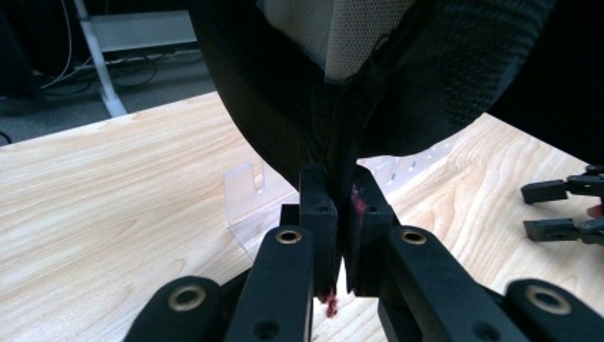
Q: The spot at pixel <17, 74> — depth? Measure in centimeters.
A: Around 112.6 cm
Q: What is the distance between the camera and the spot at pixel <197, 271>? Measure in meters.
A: Around 0.254 m
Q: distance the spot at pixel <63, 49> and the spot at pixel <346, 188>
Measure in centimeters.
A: Around 188.5 cm
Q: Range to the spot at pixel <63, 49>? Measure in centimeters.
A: Around 146.1 cm
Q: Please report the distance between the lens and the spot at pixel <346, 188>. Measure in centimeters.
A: Around 8.9 cm
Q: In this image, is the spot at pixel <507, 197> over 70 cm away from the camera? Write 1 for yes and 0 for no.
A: 0
